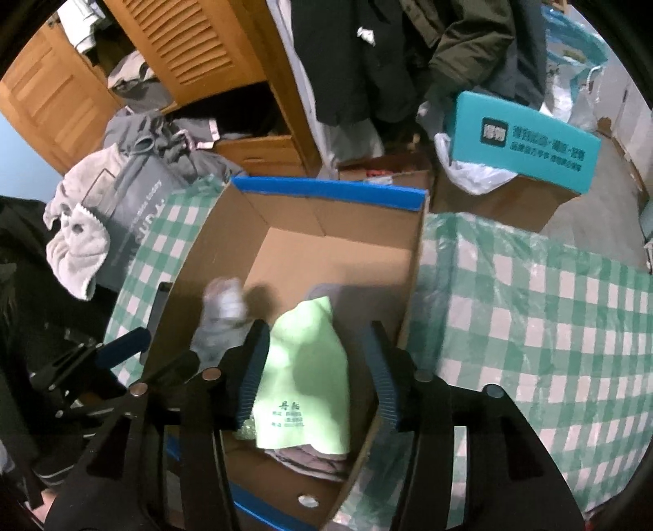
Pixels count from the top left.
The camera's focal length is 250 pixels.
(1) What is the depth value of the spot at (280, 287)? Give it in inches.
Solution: 12.8 in or so.
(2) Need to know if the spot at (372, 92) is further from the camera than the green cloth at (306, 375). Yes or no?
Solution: yes
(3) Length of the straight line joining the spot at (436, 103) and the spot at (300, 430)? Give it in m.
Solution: It's about 0.504 m.
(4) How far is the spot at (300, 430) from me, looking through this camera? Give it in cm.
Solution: 17.3 cm.
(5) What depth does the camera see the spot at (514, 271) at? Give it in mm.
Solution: Around 239 mm.
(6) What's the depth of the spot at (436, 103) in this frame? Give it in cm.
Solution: Estimated at 34.1 cm.
